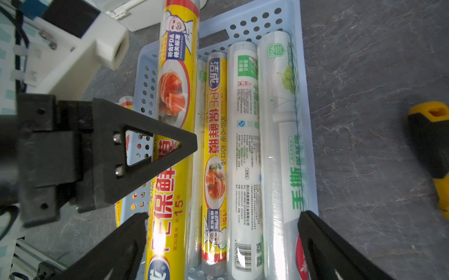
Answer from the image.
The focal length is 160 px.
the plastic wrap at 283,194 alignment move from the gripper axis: Right by 7 cm, down by 5 cm.
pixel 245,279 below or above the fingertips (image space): Below.
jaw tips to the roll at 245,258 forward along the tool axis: 4 cm.
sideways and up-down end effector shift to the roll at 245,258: Right by 3 cm, down by 12 cm.
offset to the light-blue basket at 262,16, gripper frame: Right by 5 cm, up by 13 cm, forward by 19 cm.
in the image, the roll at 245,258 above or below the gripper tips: Below.
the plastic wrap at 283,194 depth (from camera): 18 cm.
